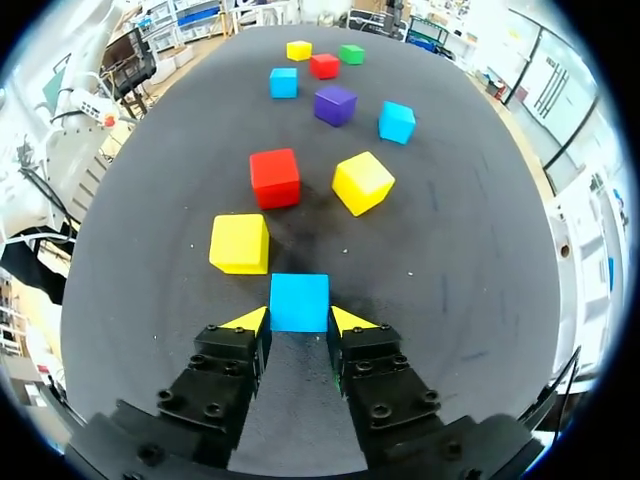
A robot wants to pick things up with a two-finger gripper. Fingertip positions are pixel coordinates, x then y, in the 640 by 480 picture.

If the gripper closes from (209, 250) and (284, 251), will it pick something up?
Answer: Yes

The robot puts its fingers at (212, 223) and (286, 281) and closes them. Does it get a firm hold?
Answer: Yes

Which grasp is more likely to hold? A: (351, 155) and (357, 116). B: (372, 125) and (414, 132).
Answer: B

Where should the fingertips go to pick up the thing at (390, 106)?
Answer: [[369, 121], [415, 135]]

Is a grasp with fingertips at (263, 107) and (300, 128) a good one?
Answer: No

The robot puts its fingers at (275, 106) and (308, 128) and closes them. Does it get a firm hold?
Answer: No

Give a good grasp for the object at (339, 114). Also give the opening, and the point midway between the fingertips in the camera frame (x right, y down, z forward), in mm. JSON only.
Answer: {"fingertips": [[312, 101], [356, 124]], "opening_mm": 58, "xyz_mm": [28, -127, 194]}

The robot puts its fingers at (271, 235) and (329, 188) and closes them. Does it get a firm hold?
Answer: No

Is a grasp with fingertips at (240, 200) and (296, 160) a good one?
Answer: Yes

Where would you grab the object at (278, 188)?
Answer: [[242, 192], [310, 180]]

